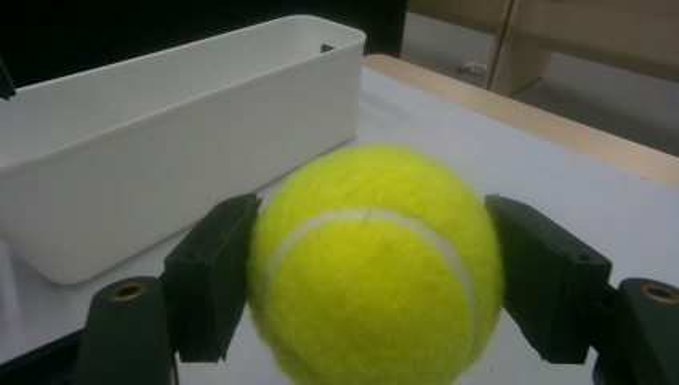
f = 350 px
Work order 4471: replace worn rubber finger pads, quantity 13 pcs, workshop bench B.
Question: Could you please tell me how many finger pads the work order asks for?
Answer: 13 pcs

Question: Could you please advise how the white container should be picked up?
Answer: Grip it gently by its rim or end handle opening and keep it level.

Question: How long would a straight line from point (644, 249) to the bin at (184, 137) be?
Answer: 312 mm

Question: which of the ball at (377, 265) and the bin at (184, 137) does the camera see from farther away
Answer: the bin

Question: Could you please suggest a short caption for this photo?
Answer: Gripper holding a tennis ball

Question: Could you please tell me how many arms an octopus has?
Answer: Eight

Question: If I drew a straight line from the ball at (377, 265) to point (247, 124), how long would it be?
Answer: 208 mm

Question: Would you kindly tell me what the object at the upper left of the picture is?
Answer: A white plastic bin

